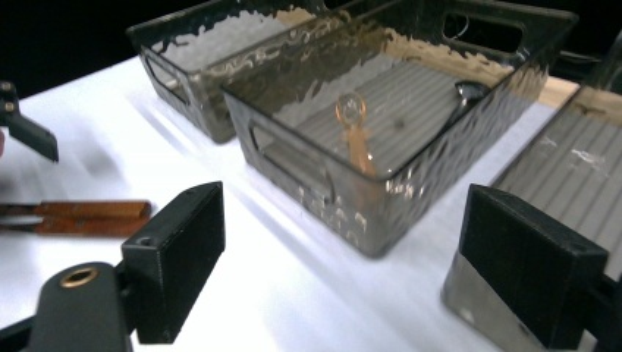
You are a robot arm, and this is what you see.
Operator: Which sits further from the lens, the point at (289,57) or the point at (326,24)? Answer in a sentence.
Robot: It's the point at (326,24).
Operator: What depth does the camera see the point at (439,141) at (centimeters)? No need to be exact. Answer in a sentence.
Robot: It's 17 cm away.
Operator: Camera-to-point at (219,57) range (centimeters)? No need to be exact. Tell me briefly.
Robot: Around 42 cm.
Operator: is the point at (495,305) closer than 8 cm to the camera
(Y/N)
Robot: N
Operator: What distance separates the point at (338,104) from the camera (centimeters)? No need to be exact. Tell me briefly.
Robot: Somewhere near 33 cm.
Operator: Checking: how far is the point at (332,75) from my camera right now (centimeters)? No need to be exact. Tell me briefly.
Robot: 31 cm.
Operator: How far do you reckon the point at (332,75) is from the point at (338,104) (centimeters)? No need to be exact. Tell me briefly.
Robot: Around 3 cm.
